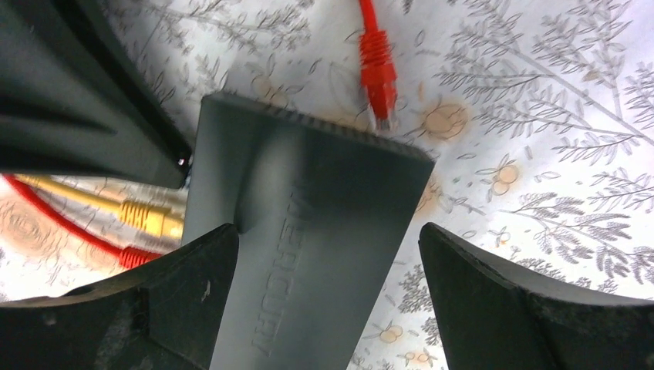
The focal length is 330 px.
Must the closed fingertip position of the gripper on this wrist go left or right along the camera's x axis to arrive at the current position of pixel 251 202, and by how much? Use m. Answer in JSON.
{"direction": "left", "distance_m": 0.034}

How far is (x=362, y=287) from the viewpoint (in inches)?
6.47

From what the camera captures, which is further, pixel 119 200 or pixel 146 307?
pixel 119 200

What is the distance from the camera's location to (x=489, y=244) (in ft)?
0.604

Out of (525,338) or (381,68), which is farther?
(381,68)

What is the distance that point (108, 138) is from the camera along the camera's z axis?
0.408 ft

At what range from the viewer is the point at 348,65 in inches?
5.90

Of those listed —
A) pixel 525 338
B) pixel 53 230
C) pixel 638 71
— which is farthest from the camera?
pixel 53 230

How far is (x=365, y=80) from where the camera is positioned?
0.482 feet

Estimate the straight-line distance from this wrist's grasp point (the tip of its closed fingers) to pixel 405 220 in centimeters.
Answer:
3.5

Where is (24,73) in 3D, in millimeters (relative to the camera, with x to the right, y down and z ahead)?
(-95, -36, 103)

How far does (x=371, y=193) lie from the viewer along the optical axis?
145 millimetres

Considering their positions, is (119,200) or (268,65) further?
(119,200)

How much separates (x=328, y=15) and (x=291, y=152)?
61 millimetres

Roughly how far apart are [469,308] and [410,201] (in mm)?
58

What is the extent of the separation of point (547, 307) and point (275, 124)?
10.7cm

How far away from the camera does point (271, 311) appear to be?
17.0 centimetres

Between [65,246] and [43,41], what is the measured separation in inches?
5.39

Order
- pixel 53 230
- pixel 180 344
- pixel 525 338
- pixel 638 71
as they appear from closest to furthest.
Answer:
pixel 525 338, pixel 180 344, pixel 638 71, pixel 53 230

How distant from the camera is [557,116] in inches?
6.19

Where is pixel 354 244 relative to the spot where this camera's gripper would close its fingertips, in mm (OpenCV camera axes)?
(12, 8, 6)

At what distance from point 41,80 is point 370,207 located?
125 millimetres

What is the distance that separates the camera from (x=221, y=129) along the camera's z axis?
13.5 cm

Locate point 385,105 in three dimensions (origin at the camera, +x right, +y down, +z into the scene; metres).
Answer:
(0.024, -0.037, 0.147)

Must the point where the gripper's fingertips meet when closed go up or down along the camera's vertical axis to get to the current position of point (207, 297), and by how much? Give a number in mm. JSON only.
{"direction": "down", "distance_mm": 19}

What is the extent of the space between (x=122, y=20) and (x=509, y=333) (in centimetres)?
18.2

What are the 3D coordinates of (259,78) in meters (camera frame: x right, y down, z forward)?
(-0.032, -0.051, 0.152)
